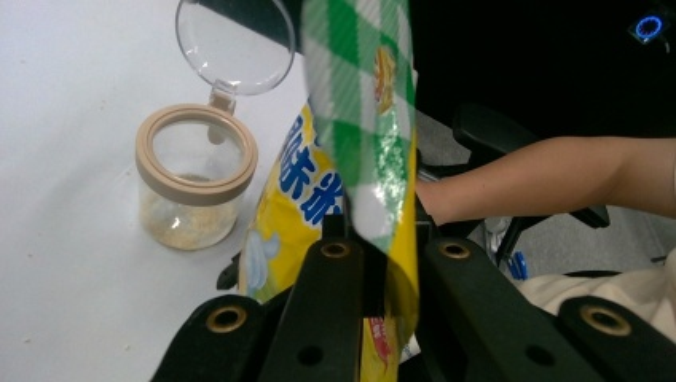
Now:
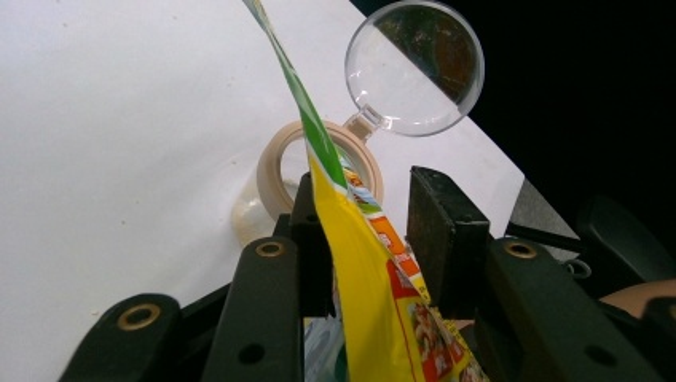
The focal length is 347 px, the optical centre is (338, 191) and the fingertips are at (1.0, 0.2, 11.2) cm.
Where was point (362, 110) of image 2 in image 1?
[215, 85]
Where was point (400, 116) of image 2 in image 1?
[246, 78]
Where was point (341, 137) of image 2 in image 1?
[206, 114]
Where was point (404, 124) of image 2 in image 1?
[252, 84]
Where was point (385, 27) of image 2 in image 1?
[200, 1]
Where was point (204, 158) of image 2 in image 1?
[97, 178]
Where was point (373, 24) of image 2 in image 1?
[189, 1]
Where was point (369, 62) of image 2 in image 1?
[201, 36]
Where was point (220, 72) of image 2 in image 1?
[89, 99]
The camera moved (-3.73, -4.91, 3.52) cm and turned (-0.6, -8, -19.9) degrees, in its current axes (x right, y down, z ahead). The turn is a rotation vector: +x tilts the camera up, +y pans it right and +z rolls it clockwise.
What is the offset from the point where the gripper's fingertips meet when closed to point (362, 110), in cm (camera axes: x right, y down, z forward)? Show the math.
Same point in image 1: (215, 85)
Lens distortion: small
Without the rotation = (215, 85) rotated by (0.6, 8, 19.9) degrees = (308, 58)
Shift in x = 308 - 362 = -54 px
Pixels from centre = 308 - 338 = -30 px
Depth = (focal length × move right - pixels from centre × move ahead) / shift = (347 × (-3.73) - (-30) × 3.52) / (-54) = (-1294.31 - (-105.6)) / (-54) = -1188.71 / (-54) = 22.0 cm
Right of the camera = (x - centre x) × depth / focal length = (362 - 338) × 22.0 / 347 = 1.5 cm
Down from the camera = (y - centre y) × depth / focal length = (110 - 191) × 22.0 / 347 = -5.1 cm
Offset = (right, down, depth) - fingertips = (1.5, -5.1, 22.0) - (1.0, 0.2, 11.2) = (0.5, -5.3, 10.8) cm
If I closed now, would that point be between the fingertips? no
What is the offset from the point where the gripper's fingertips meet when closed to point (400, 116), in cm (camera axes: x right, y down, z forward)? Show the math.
Same point in image 1: (246, 78)
Lens distortion: small
Without the rotation = (246, 78) rotated by (0.6, 8, 19.9) degrees = (339, 60)
Shift in x = 339 - 400 = -61 px
Pixels from centre = 339 - 338 = 1 px
Depth = (focal length × move right - pixels from centre × move ahead) / shift = (347 × (-3.73) - 1 × 3.52) / (-61) = (-1294.31 - 3.52) / (-61) = -1297.83 / (-61) = 21.3 cm
Right of the camera = (x - centre x) × depth / focal length = (400 - 338) × 21.3 / 347 = 3.8 cm
Down from the camera = (y - centre y) × depth / focal length = (116 - 191) × 21.3 / 347 = -4.6 cm
Offset = (right, down, depth) - fingertips = (3.8, -4.6, 21.3) - (1.0, 0.2, 11.2) = (2.8, -4.8, 10.1) cm
If I closed now, would that point be between the fingertips? no
